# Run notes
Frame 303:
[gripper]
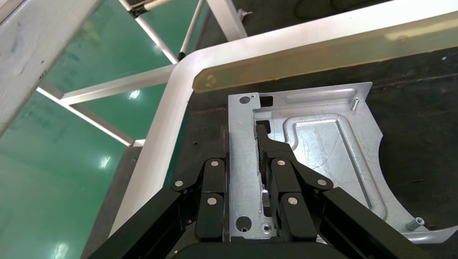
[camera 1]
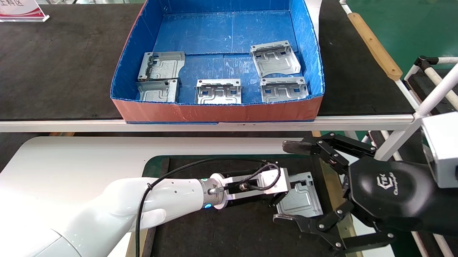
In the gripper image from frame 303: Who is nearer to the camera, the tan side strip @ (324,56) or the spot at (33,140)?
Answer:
tan side strip @ (324,56)
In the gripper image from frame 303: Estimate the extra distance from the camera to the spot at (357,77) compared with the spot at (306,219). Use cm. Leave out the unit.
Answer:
13.2
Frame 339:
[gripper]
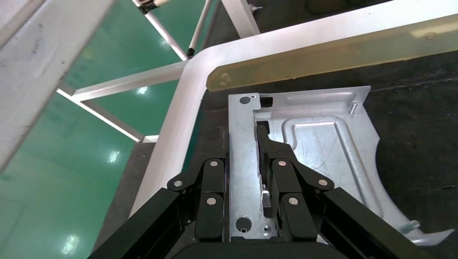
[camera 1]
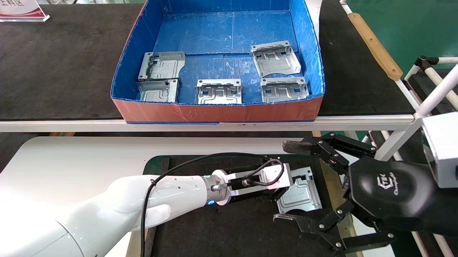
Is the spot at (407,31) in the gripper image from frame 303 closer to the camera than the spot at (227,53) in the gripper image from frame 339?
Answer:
Yes
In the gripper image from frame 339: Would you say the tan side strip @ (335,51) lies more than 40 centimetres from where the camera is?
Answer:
No
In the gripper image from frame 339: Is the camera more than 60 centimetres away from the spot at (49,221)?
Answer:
Yes
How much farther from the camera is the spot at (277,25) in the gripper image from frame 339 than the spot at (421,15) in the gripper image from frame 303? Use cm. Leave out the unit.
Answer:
71.4
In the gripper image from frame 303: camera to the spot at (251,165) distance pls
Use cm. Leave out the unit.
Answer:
14.7
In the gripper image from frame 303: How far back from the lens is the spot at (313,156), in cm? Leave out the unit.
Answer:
18.2
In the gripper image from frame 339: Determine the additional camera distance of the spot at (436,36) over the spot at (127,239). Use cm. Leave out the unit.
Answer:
12.4
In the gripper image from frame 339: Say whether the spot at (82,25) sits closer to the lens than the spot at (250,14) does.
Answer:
Yes
